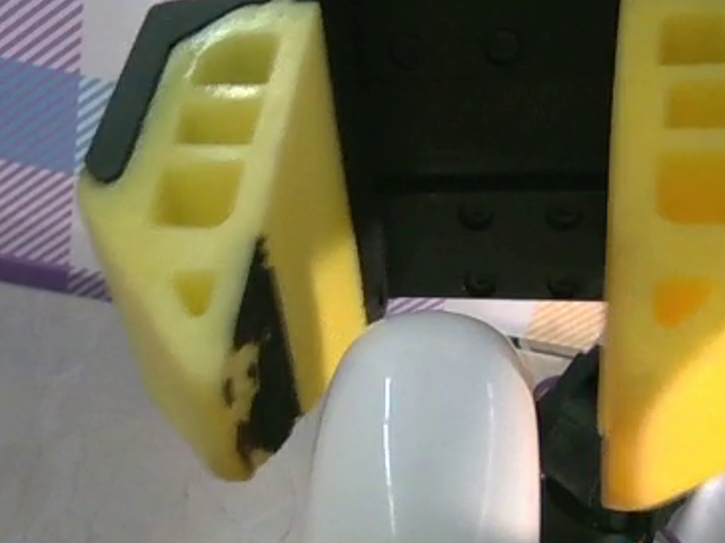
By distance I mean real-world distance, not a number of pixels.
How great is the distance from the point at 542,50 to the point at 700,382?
7.7 cm

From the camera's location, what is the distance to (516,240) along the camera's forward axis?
147 mm

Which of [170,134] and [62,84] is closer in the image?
[170,134]

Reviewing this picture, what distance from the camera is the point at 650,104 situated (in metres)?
0.084

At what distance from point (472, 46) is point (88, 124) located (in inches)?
24.21

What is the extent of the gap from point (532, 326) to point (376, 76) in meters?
0.661

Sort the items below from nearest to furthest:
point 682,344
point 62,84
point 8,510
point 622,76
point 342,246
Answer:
1. point 682,344
2. point 622,76
3. point 342,246
4. point 8,510
5. point 62,84

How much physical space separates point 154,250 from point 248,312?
13 mm

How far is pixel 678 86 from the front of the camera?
86 mm

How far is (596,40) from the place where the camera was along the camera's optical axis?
0.126 meters

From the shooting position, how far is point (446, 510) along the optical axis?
62mm

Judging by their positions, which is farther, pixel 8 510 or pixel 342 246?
pixel 8 510

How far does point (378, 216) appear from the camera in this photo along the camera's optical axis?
0.148 m

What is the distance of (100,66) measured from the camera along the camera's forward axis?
0.667 m

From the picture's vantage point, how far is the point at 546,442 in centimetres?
41.9

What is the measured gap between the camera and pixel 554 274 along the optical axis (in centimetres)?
14.9

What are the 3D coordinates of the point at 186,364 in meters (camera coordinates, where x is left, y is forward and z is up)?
(0.017, 0.077, -0.009)

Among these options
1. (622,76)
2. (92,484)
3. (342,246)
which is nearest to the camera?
(622,76)

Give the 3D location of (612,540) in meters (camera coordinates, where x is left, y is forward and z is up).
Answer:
(-0.143, 0.430, -0.153)

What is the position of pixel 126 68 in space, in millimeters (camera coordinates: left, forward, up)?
(32, 110, 27)

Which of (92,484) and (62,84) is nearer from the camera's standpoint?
(92,484)

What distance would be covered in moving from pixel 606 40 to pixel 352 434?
8.6cm
